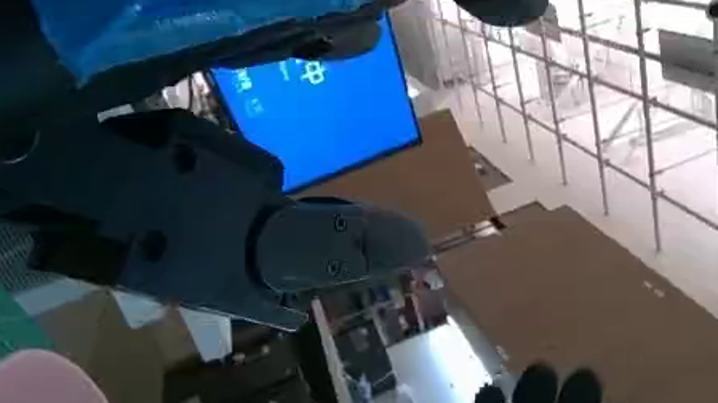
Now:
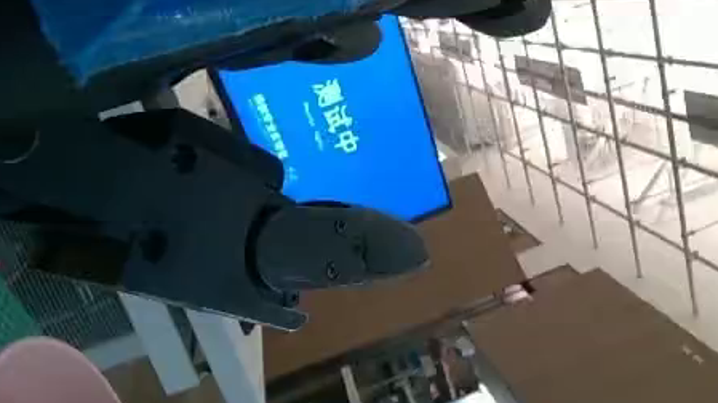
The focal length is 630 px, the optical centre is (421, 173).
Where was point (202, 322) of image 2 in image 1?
hidden
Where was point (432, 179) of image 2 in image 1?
[402, 116]
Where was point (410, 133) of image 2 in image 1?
[379, 65]
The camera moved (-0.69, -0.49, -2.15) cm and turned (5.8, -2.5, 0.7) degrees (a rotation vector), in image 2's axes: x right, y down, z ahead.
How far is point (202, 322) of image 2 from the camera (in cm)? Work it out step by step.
Match in image 1: hidden, so can't triangulate
Depth ~ 104.0 cm
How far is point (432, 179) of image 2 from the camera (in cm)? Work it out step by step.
Match in image 1: (402, 116)
Lens distortion: small
Without the rotation = (402, 116) rotated by (-5.8, 2.5, -0.7) degrees = (429, 180)
Disparity in x = 429 - 432 = -3 px, too small to triangulate
Depth ~ 127.4 cm
